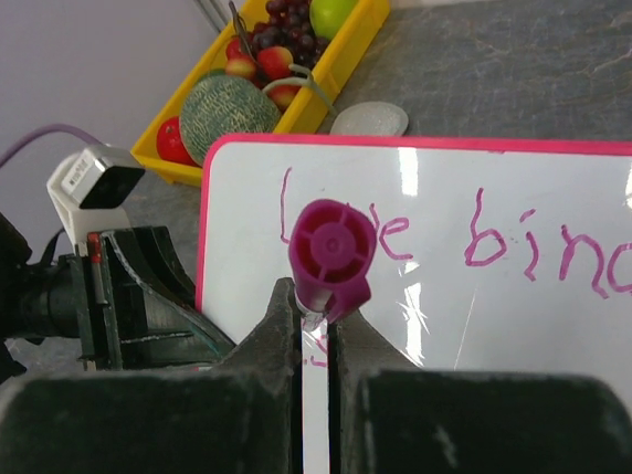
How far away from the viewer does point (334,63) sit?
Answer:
~52.9 cm
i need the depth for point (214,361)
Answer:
~29.3 cm
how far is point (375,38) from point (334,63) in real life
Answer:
~11.0 cm
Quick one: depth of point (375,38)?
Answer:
~59.6 cm
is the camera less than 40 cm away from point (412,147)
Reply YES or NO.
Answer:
YES
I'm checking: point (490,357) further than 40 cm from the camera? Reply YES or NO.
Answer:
NO
